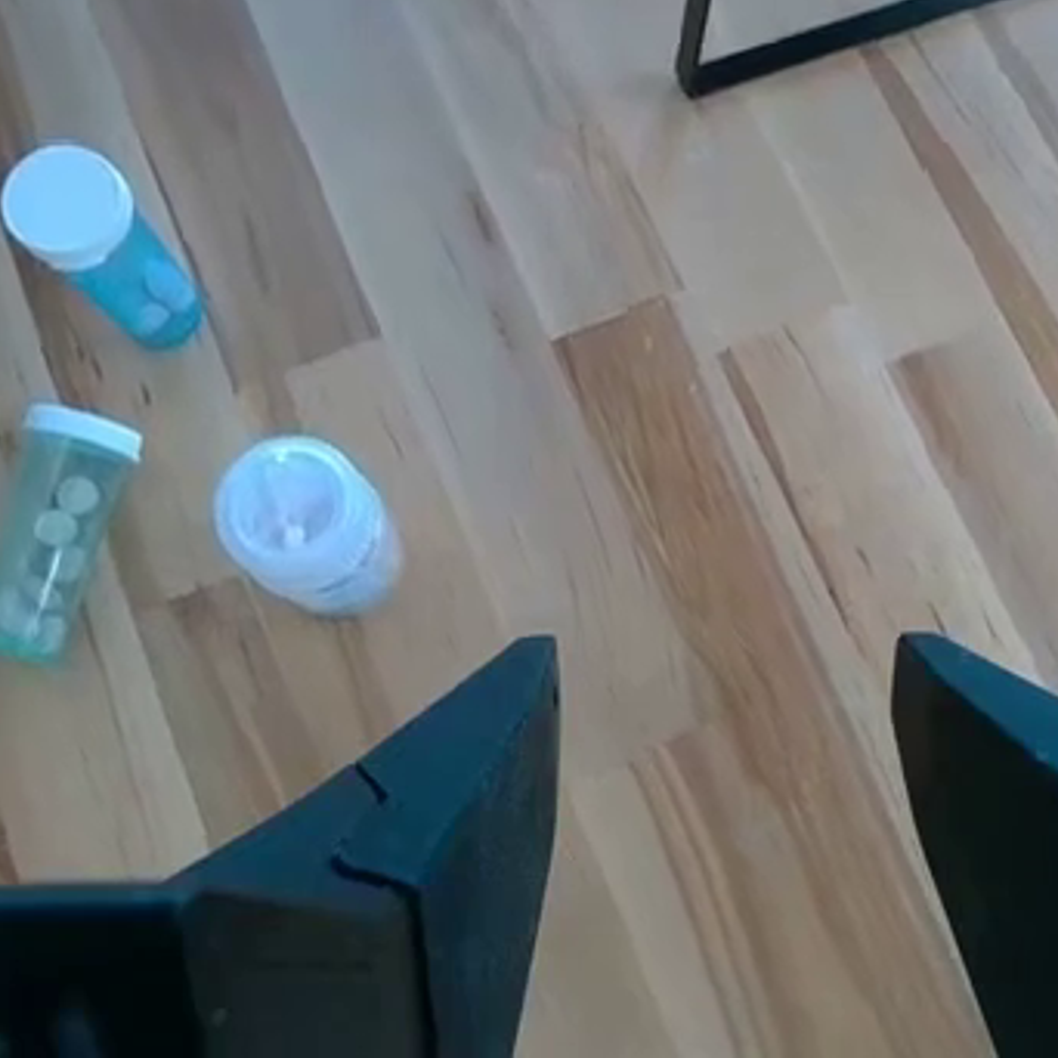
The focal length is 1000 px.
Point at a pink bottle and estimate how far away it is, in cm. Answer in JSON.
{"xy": [304, 527], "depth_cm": 21.5}
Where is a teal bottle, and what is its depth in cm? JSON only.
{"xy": [41, 533], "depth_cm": 25.4}
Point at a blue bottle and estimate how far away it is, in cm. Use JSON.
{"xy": [103, 239], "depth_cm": 22.5}
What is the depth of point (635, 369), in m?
0.294
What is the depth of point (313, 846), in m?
0.062
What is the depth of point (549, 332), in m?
0.294
